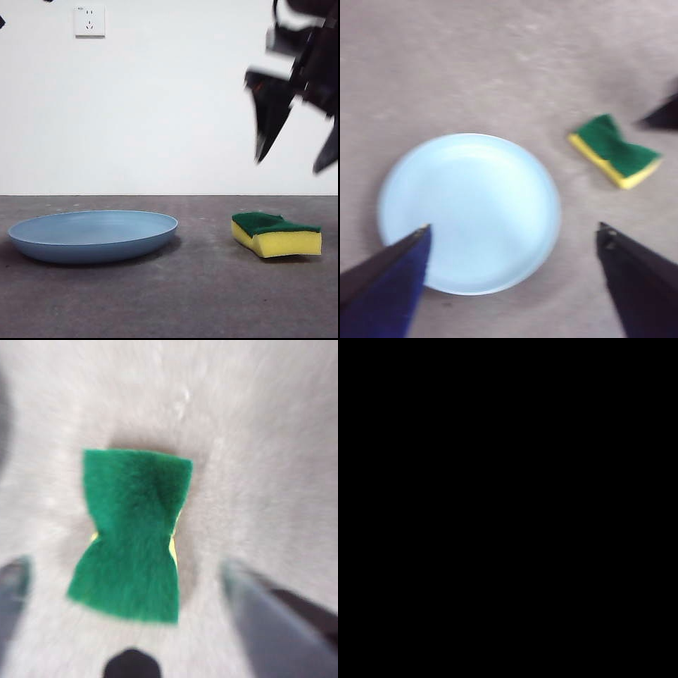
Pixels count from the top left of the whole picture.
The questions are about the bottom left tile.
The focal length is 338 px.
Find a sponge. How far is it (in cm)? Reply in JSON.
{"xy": [132, 531], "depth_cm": 20.1}
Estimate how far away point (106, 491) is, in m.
0.204
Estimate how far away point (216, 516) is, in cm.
22.4
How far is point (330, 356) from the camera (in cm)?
22.0
